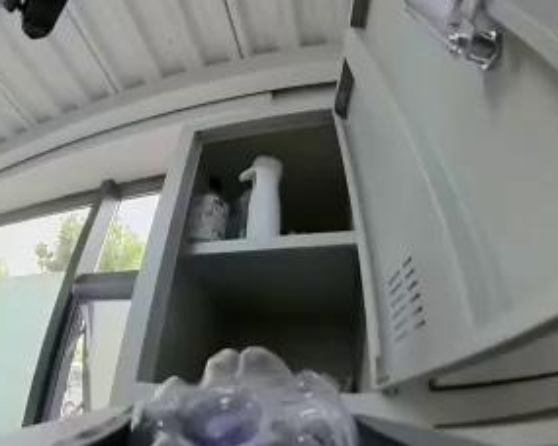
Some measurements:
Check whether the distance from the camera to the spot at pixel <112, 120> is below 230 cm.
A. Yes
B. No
A
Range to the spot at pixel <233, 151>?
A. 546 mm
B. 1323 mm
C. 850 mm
A
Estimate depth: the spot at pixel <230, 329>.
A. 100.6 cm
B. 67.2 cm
B
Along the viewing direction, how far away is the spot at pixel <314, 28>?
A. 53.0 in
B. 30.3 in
A
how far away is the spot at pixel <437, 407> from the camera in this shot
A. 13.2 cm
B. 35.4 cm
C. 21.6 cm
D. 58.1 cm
C
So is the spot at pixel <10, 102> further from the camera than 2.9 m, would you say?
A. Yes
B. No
B
